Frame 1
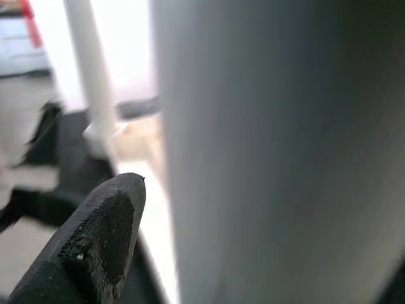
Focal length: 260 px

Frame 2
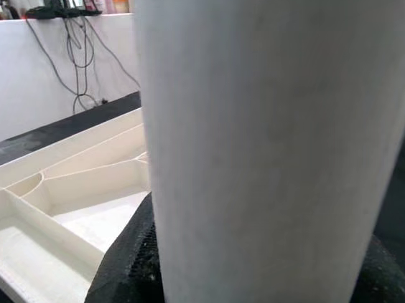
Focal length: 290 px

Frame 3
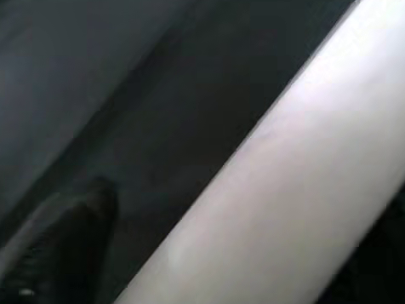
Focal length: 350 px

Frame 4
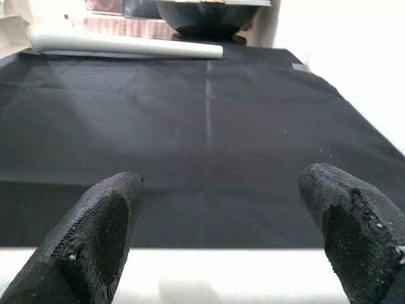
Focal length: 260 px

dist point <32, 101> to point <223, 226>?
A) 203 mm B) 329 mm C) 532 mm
B)

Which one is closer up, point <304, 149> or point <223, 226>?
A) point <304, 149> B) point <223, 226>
B)

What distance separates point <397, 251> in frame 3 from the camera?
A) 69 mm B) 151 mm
A)

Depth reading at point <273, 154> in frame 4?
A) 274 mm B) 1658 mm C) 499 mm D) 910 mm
A)

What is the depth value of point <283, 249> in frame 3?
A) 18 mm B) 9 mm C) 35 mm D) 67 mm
D)

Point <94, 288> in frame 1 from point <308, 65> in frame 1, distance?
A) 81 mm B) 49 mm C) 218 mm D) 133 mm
A)

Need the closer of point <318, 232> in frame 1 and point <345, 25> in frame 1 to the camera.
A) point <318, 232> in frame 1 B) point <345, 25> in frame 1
A)

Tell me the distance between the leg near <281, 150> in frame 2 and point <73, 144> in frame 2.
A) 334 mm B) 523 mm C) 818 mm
A)

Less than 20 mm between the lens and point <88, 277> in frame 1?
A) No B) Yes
A)

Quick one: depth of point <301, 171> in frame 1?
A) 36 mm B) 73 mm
B)

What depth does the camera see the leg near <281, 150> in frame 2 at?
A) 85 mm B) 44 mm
B)

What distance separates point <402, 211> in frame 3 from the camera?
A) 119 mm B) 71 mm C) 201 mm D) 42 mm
B)

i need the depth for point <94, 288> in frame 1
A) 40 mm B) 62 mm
B)

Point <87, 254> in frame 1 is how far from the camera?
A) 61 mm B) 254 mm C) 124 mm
A)

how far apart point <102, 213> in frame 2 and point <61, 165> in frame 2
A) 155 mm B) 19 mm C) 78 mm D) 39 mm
C)

